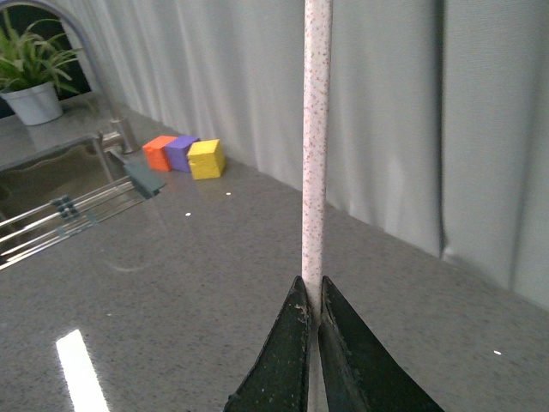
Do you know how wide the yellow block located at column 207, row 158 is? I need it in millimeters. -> approx. 77 millimeters
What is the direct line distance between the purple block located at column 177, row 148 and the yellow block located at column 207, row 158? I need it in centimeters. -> approx. 8.9 centimeters
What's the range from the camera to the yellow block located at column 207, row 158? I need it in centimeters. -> approx. 72.4 centimeters
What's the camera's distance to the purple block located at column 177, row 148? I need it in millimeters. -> approx. 764 millimeters
